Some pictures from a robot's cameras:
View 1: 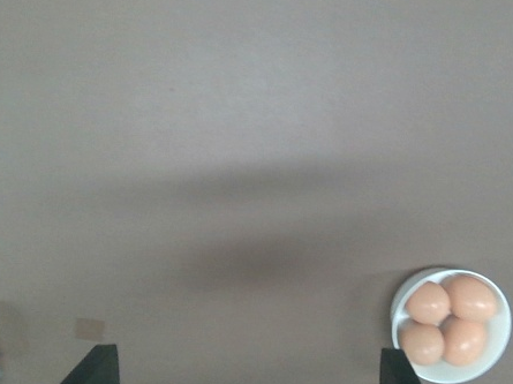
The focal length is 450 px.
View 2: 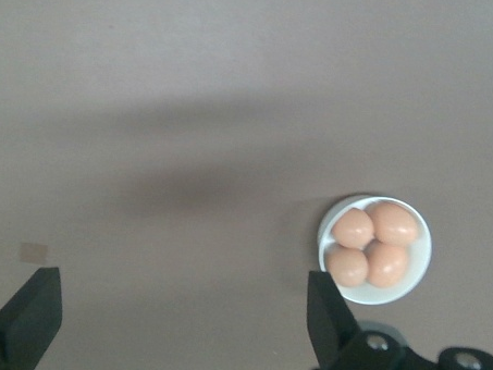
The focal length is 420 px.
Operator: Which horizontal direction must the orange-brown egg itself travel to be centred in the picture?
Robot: left
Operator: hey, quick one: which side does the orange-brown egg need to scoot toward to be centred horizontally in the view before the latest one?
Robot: left
